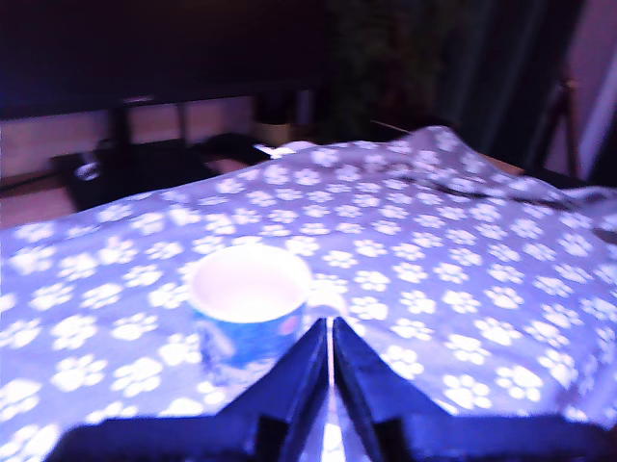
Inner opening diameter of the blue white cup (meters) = 0.078
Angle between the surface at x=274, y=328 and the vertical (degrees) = 2
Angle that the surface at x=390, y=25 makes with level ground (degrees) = 87
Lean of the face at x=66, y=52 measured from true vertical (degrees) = 2
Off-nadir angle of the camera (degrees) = 58
